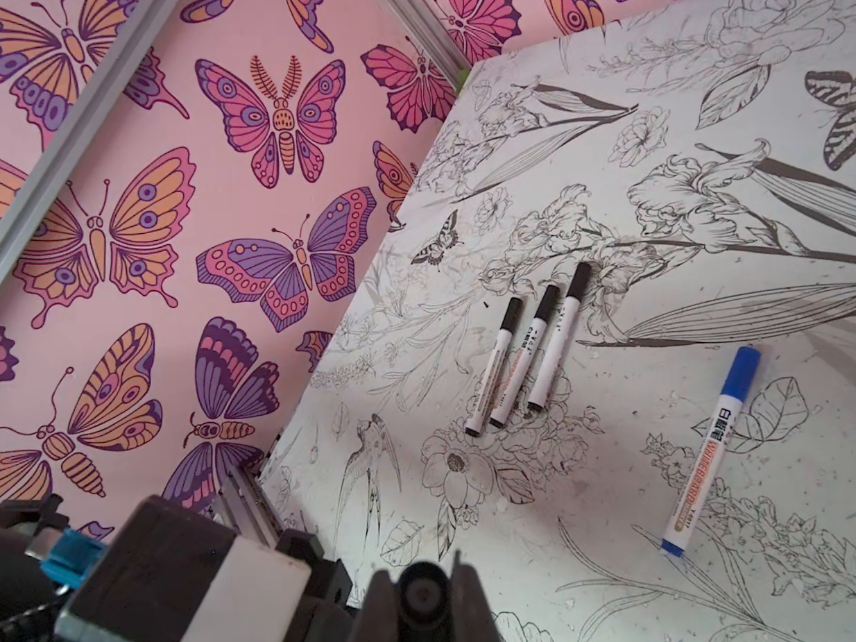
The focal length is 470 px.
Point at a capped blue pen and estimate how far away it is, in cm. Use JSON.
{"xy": [710, 449], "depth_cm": 30.1}
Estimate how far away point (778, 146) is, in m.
0.365
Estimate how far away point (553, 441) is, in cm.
39.2
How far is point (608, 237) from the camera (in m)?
0.440
